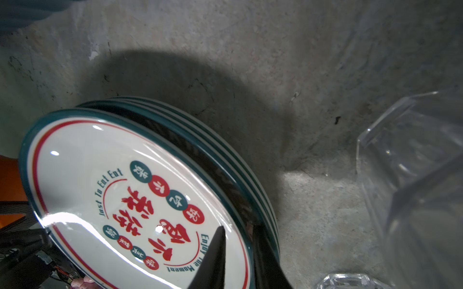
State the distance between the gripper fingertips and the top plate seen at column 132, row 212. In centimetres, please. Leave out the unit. 10.2
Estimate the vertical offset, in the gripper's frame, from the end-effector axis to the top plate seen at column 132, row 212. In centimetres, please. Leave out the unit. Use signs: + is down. 2.7
